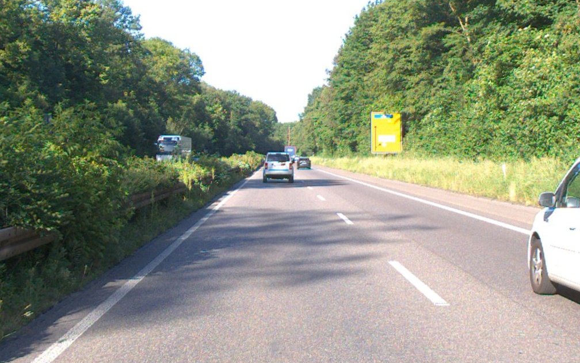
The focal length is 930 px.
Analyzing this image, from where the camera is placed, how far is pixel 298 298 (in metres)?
10.2

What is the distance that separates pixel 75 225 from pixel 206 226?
8.47m

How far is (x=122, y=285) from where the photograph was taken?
1109 cm

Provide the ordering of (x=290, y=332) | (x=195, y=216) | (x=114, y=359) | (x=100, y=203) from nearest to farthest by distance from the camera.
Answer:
(x=114, y=359) < (x=290, y=332) < (x=100, y=203) < (x=195, y=216)

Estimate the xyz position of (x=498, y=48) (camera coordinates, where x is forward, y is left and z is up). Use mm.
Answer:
(46910, -10593, 6427)

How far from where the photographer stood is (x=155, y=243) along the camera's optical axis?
53.8 feet

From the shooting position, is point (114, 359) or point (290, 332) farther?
point (290, 332)

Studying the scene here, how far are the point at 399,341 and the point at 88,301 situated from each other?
367 centimetres

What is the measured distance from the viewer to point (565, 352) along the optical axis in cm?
752

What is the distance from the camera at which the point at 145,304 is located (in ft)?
32.3

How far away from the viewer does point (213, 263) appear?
44.2 ft

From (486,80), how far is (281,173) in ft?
42.0

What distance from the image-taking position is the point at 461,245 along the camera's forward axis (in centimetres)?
1638

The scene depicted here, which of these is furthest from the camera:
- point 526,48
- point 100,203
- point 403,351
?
point 526,48

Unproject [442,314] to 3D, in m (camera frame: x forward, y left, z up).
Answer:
(9.40, -1.54, -1.28)

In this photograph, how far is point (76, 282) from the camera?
10739 mm

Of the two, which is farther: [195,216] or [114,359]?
[195,216]

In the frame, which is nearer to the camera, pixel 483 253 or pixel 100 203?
pixel 100 203

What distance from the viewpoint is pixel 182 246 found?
627 inches

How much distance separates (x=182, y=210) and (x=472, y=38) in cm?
4090

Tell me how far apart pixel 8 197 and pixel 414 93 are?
231 ft

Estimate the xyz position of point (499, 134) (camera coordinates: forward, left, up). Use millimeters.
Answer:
(50151, -11376, 2427)

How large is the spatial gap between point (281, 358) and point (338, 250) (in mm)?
8353
